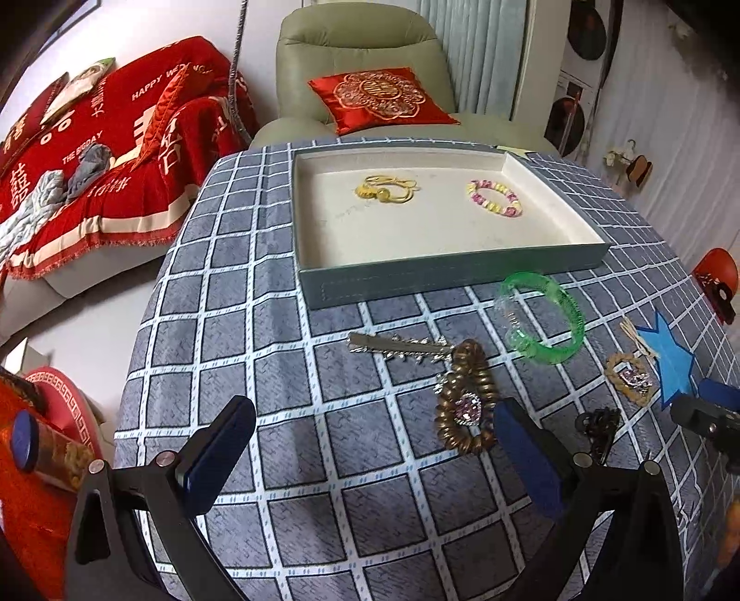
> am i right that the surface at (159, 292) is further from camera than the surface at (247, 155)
no
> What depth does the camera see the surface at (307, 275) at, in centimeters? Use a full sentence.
The range from the camera to the surface at (307, 275) is 15.8 centimetres.
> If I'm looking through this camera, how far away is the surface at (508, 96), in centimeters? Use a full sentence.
The depth of the surface at (508, 96) is 86.9 centimetres.
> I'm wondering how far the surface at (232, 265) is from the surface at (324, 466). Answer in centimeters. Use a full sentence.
From the surface at (324, 466) to the surface at (232, 265) it is 17.0 centimetres.
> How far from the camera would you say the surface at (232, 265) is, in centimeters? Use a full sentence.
Seen from the camera, the surface at (232, 265) lies at a depth of 21.1 centimetres.
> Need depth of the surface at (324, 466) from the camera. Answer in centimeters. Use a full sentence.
Relative to the camera, the surface at (324, 466) sits at a depth of 12.7 centimetres.
